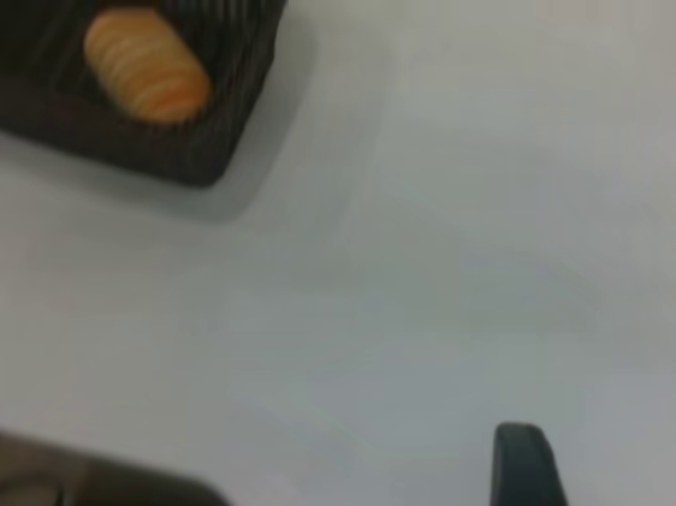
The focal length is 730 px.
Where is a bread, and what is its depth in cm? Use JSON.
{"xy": [146, 66], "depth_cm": 49.9}
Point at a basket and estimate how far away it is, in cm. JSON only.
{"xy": [54, 105], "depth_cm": 44.3}
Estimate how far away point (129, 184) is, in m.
0.547
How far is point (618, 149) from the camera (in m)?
0.562
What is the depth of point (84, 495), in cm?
46.0
